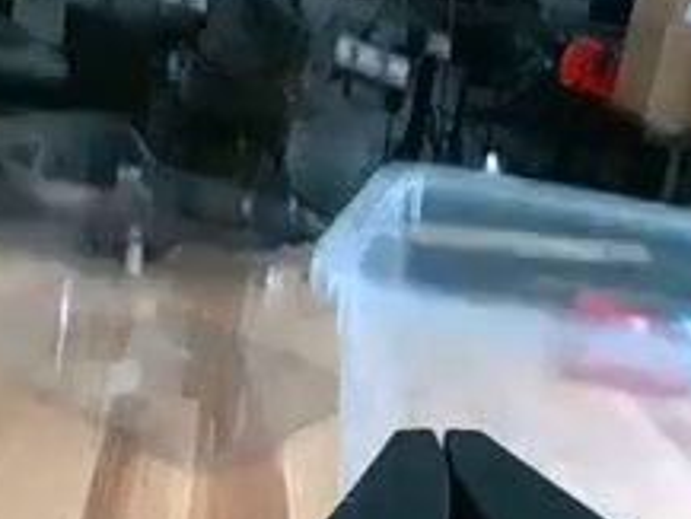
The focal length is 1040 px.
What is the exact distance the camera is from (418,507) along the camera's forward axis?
8.4 centimetres

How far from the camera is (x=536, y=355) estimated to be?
31.1 cm

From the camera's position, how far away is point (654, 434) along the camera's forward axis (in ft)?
1.02

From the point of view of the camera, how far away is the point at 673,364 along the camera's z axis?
29.3 centimetres

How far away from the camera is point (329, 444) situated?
51.8 cm

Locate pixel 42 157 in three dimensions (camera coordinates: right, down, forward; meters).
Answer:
(-0.181, -0.061, 0.623)

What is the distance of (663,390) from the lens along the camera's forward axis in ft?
0.99

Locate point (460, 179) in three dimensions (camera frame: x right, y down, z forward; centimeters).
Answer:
(5.2, -3.6, 46.6)

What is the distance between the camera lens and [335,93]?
22.98 inches

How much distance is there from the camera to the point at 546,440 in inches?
12.85

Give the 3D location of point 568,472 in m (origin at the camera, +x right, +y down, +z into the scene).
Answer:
(0.072, 0.069, 0.328)

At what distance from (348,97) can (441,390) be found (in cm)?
29.2

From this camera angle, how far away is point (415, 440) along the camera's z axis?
0.335 ft

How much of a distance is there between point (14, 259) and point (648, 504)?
1.091ft
